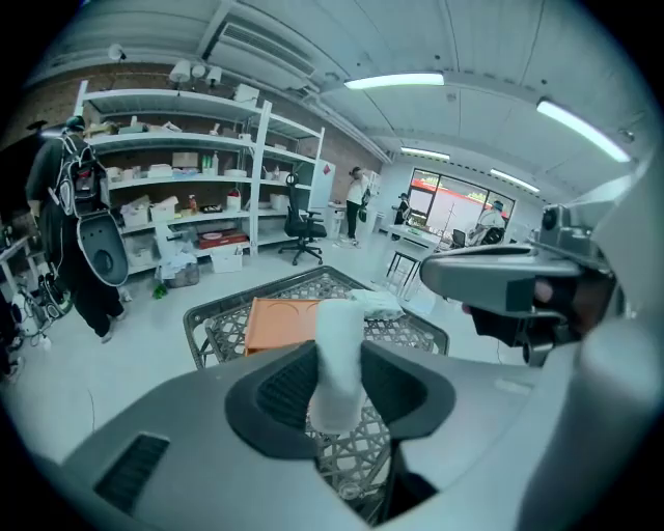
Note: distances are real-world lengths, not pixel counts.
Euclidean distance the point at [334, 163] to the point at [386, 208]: 8 ft
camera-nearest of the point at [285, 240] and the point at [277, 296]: the point at [277, 296]
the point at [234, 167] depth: 6 ft
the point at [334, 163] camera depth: 11 ft
